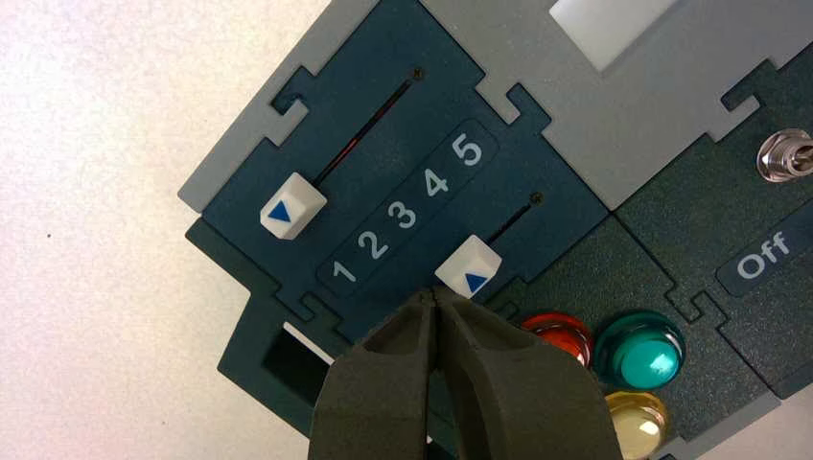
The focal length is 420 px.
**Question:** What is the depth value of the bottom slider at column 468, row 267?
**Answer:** About 13.2 cm.

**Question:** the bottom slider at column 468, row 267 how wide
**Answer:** About 1.9 cm.

